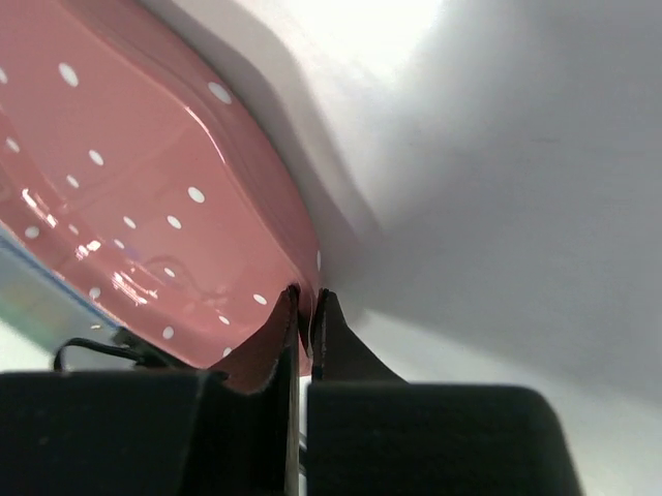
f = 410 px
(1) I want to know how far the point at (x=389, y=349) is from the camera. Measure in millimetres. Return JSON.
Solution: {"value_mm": 165}
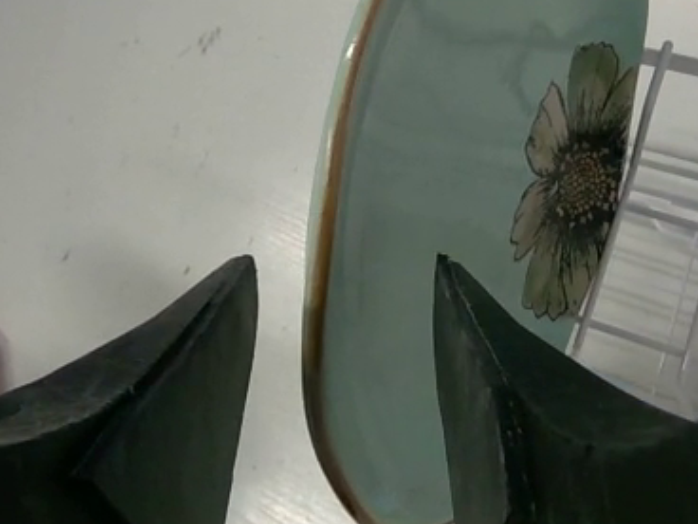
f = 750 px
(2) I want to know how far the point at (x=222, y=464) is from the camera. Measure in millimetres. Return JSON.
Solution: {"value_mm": 125}
